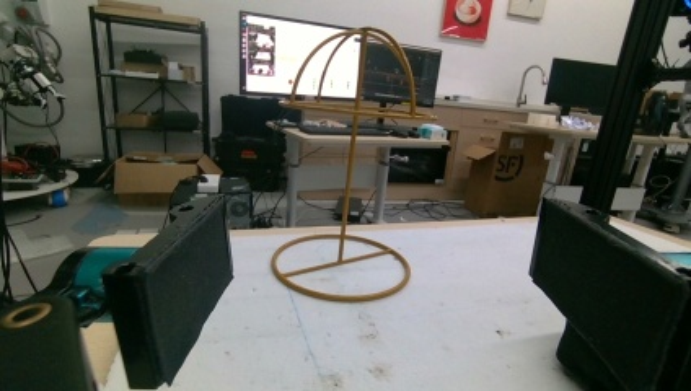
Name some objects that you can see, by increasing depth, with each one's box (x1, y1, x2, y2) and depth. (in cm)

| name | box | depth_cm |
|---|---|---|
| white desk | [161, 218, 579, 391] | 33.7 |
| white desk | [282, 129, 448, 226] | 156.5 |
| computer monitor | [240, 11, 360, 99] | 167.5 |
| computer monitor | [362, 41, 442, 108] | 198.2 |
| white desk | [508, 122, 691, 222] | 223.4 |
| cardboard box | [112, 152, 222, 205] | 228.8 |
| white desk | [3, 169, 78, 200] | 243.2 |
| cardboard box | [121, 62, 168, 78] | 265.5 |
| cardboard box | [168, 62, 196, 83] | 265.9 |
| cardboard box | [464, 132, 552, 217] | 266.5 |
| cardboard box | [116, 112, 160, 127] | 268.0 |
| computer monitor | [544, 59, 616, 116] | 279.7 |
| black storage case | [213, 94, 301, 191] | 279.7 |
| black metal shelf | [88, 7, 210, 161] | 280.1 |

